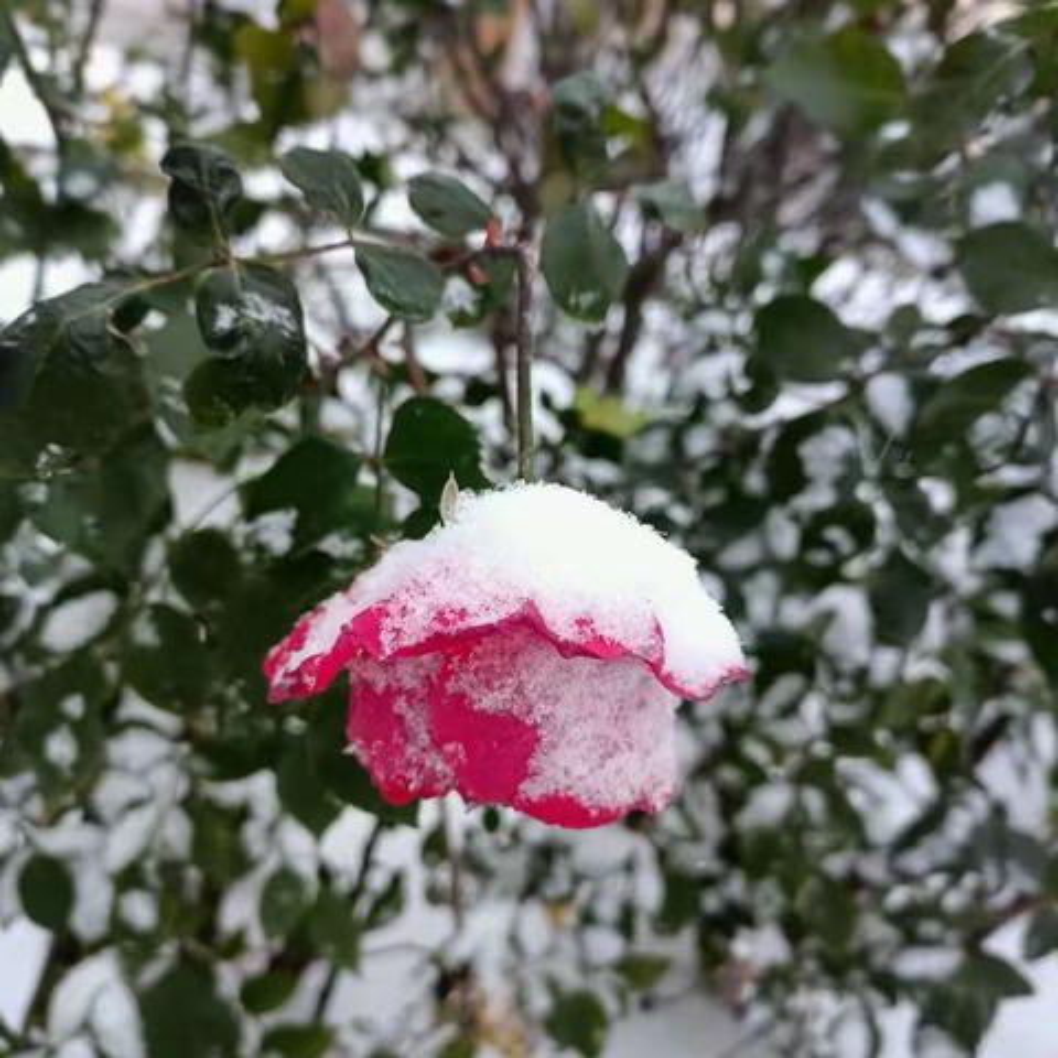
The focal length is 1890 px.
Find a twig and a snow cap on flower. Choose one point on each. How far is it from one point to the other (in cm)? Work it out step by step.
Twig: pixel (525, 364), depth: about 32.8 cm
Snow cap on flower: pixel (521, 657), depth: about 31.0 cm
Offset across the image: about 5.0 cm
Depth offset = 32.8 - 31.0 = 1.8 cm
Distance = sqrt(offset across the image^2 + depth offset^2) = sqrt(5.0^2 + 1.8^2) = 5.3 cm
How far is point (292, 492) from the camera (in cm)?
40.3
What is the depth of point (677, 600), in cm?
31.2
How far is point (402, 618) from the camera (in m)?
0.293
